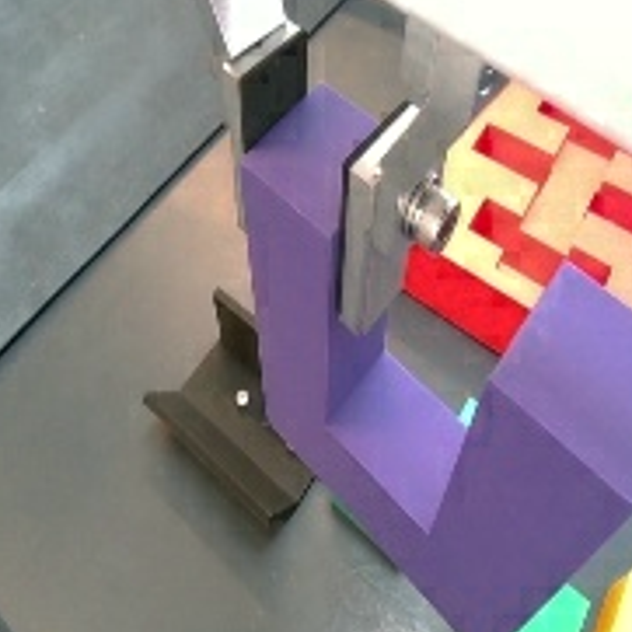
So which is further, the point at x=113, y=211 or the point at x=438, y=515?
a. the point at x=113, y=211
b. the point at x=438, y=515
a
How far off is the point at x=288, y=123 from whoever took this picture?
a. 1 in
b. 6 in
c. 3 in
b
So is the point at x=64, y=556 further from the camera than 7 in, would you say?
a. No
b. Yes
b
Find the depth of the point at x=302, y=190.
a. 3 in
b. 10 in
c. 1 in
d. 5 in
d
Find the distance between the point at x=162, y=256 and the camera.
a. 50 in
b. 20 in
c. 32 in
d. 80 in
b
Camera distance of the point at x=158, y=113?
a. 22 in
b. 14 in
c. 34 in
d. 54 in
a
Between the point at x=113, y=211 and the point at x=158, y=113, what's the distance?
4 in.
Give an estimate of the distance between the point at x=302, y=190 and the point at x=438, y=515.
a. 2 in
b. 3 in
b
